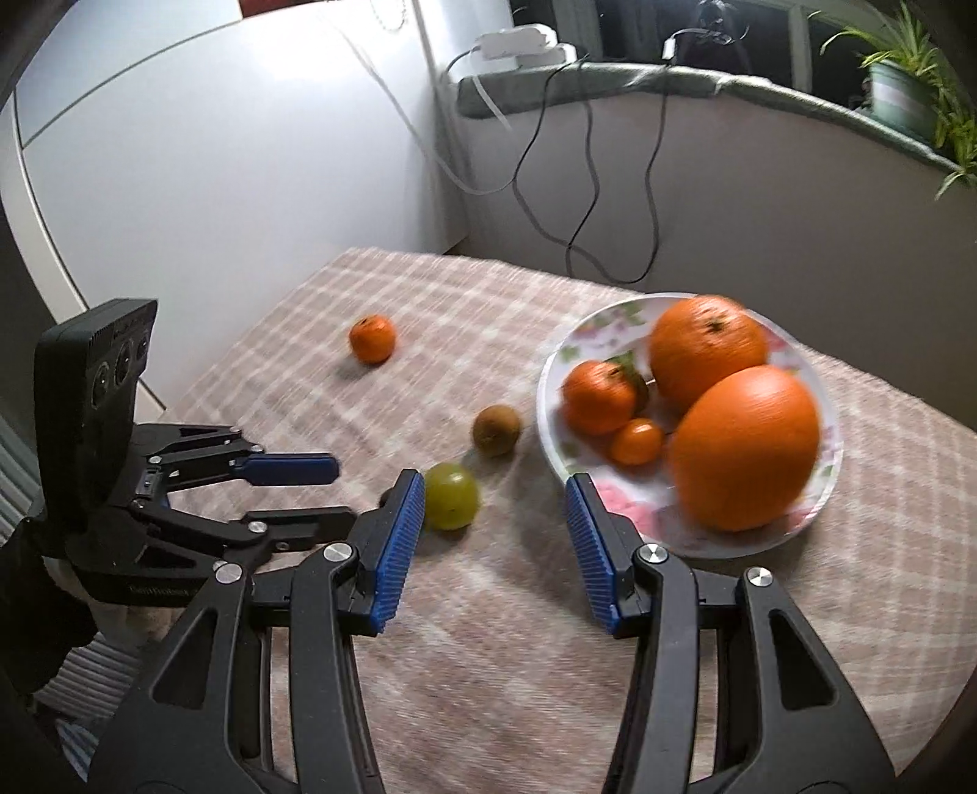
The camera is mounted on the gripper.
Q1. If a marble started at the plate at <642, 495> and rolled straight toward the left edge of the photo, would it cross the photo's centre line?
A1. Yes.

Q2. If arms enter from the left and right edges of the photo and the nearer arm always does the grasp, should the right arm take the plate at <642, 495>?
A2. Yes.

